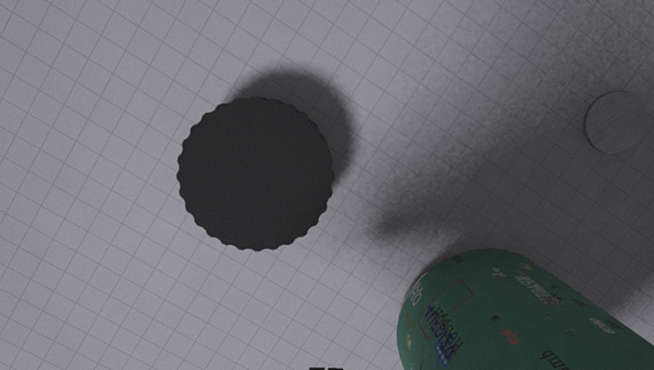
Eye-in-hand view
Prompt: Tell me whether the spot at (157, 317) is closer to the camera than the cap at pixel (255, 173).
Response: no

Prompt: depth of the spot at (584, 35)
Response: about 15.2 centimeters

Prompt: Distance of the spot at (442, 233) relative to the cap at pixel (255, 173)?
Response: about 7.5 centimeters

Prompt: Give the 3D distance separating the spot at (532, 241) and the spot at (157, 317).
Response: about 14.5 centimeters

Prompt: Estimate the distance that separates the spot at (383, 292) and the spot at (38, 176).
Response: about 13.1 centimeters

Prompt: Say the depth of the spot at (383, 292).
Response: about 16.7 centimeters

